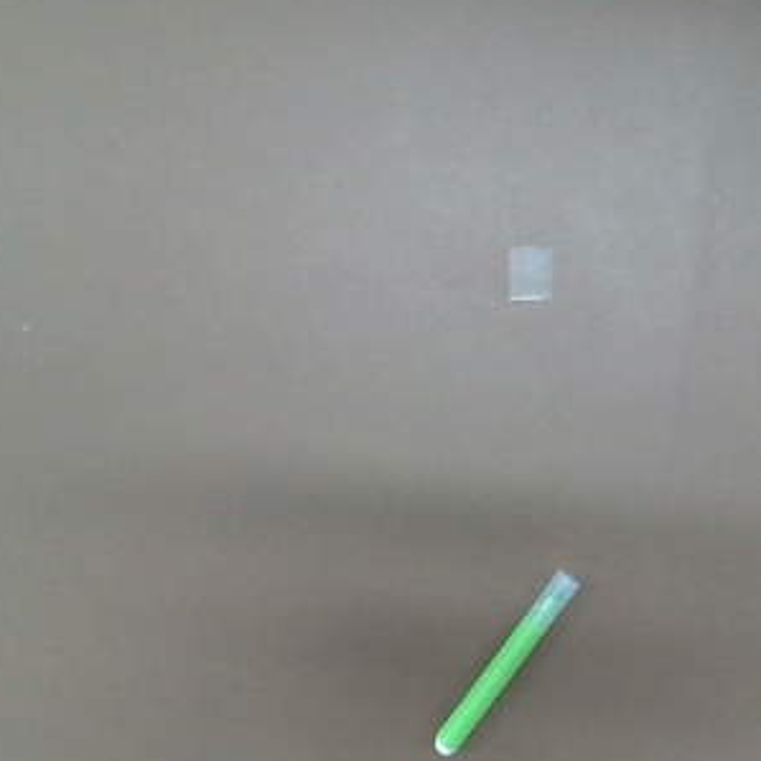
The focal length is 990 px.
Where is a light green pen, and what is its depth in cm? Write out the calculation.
Pixel: (515, 650)
Endpoints: (441, 751), (571, 575)
Span in pixels = sqrt((571 - 441)^2 + (751 - 575)^2) = 219 px
Actual span: about 13.3 cm
Depth = focal length * actual span / span in pixels = 990 * 13.3 / 219 = 60.1 cm
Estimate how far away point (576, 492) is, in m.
0.575
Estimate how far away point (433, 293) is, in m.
0.564
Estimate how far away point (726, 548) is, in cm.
57.1
